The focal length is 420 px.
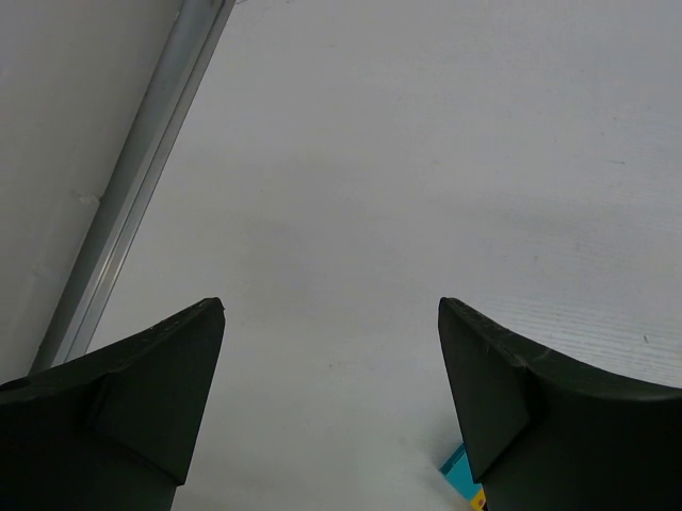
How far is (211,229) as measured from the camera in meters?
0.364

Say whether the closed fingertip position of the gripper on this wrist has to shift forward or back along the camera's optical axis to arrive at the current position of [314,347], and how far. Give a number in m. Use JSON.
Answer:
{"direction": "forward", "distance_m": 0.169}

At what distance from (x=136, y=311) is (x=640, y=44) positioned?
20.15 inches

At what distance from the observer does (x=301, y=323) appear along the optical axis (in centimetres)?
32.6

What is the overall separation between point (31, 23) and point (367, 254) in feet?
1.066

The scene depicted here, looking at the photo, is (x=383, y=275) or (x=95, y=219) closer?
(x=383, y=275)

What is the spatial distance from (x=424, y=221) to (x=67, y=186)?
13.28 inches

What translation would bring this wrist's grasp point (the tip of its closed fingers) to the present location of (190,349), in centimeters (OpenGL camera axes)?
(-3.8, -0.9, 3.1)

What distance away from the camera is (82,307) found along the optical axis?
15.52 inches

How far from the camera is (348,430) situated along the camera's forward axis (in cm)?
29.6

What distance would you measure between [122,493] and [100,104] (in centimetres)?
43.9

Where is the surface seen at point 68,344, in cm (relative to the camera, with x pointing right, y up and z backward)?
(-25.4, -7.7, -38.1)

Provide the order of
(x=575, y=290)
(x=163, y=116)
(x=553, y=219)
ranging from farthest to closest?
(x=163, y=116) → (x=553, y=219) → (x=575, y=290)

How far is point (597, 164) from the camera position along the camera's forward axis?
0.346m

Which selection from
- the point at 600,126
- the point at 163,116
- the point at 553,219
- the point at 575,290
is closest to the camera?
the point at 575,290

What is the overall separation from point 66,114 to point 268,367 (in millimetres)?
297

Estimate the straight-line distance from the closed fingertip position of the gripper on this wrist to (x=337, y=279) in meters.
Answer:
0.186

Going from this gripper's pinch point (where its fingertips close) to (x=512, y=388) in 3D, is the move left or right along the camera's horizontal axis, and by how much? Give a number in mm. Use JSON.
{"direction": "right", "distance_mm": 40}

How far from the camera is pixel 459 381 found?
12.2 cm

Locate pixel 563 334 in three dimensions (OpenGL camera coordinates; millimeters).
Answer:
(160, -54, -302)

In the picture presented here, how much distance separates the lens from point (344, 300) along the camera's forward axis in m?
0.329

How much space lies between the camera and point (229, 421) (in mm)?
306

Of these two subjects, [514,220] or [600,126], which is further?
[600,126]

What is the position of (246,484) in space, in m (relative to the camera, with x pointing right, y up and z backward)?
(-0.068, -0.157, -0.290)

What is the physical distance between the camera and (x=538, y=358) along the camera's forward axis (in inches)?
3.47

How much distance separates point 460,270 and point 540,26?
27.0cm

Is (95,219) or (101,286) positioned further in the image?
(95,219)
